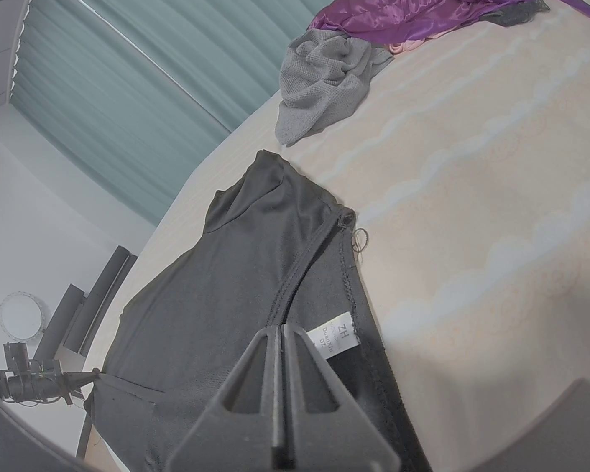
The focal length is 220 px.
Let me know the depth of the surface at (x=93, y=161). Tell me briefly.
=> Depth: 1613 millimetres.
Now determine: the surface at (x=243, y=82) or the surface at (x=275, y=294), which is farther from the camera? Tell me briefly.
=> The surface at (x=243, y=82).
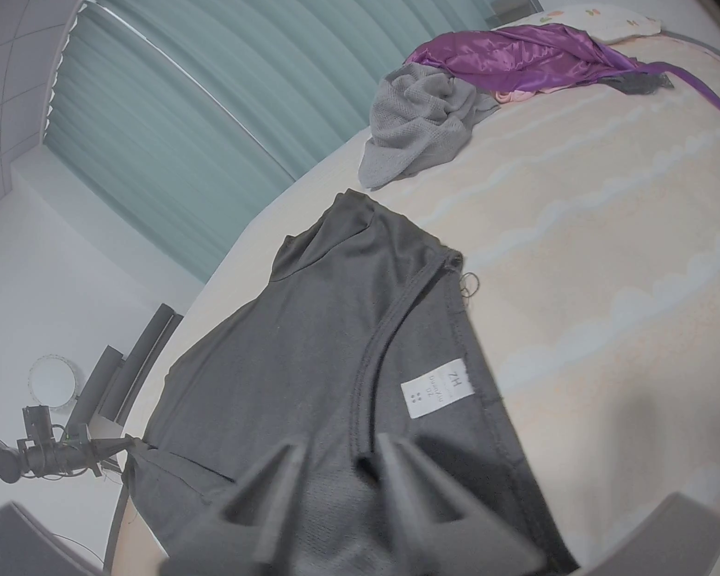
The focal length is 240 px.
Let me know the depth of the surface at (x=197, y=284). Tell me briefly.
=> Depth: 2277 millimetres.
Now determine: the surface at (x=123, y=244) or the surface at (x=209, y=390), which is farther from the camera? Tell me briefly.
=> The surface at (x=123, y=244).
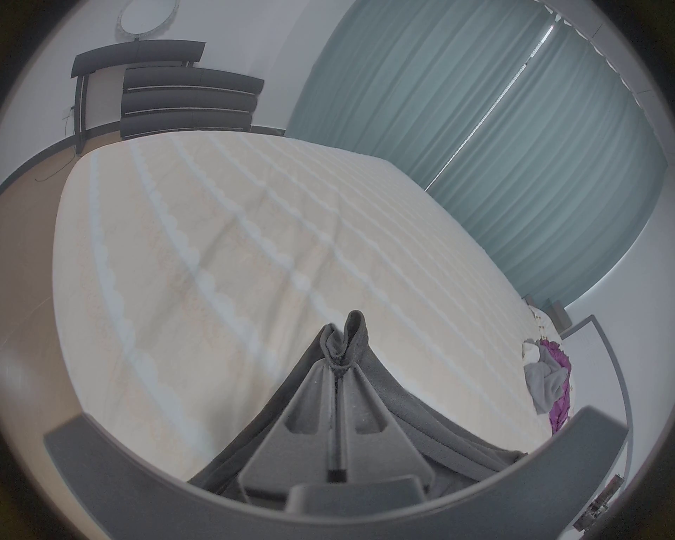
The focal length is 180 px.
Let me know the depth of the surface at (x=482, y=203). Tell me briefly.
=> Depth: 1095 millimetres.
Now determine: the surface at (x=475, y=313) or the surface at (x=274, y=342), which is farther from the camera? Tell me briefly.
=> The surface at (x=475, y=313).
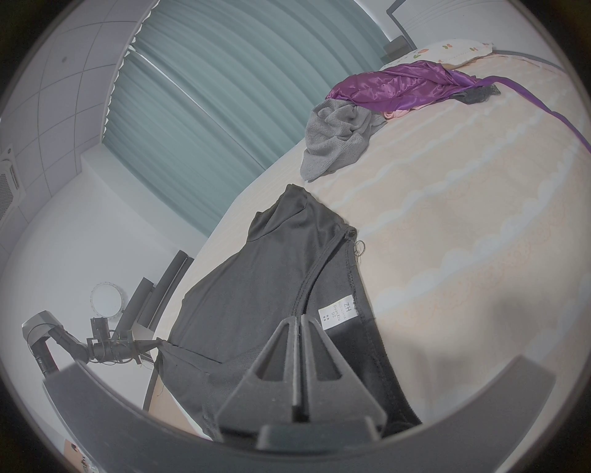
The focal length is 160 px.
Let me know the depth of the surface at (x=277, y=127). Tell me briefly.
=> Depth: 1271 millimetres.
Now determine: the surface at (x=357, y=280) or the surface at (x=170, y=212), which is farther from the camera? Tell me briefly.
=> The surface at (x=170, y=212).
